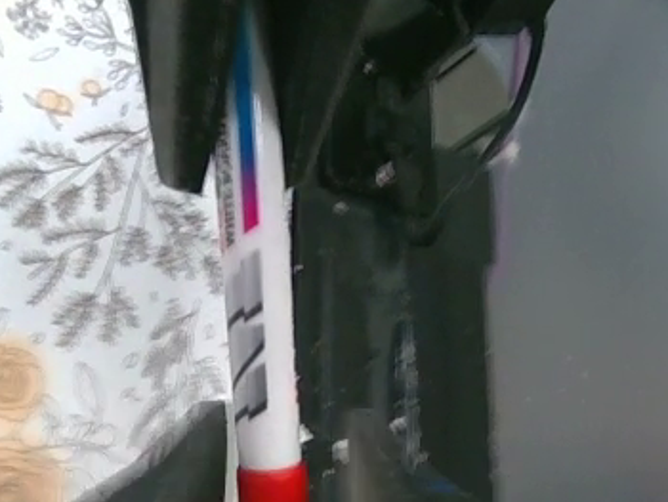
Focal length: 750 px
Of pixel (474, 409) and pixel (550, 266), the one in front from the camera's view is pixel (474, 409).
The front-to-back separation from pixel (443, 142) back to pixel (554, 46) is 10.1 centimetres.
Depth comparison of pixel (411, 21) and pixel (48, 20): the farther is pixel (411, 21).
